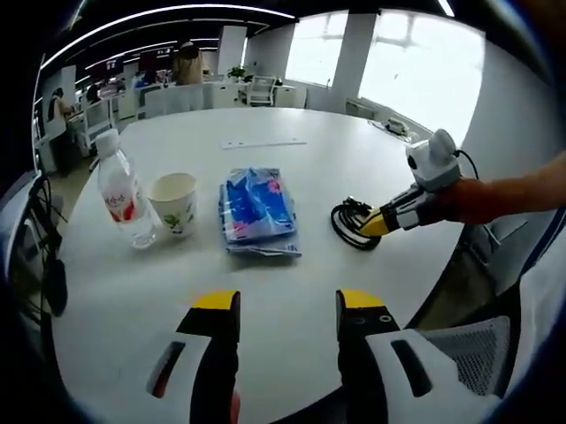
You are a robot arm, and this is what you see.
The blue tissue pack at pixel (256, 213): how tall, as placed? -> 0.048 m
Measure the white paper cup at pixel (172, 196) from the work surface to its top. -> 0.079 m
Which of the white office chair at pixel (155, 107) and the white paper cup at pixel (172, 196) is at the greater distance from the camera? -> the white office chair
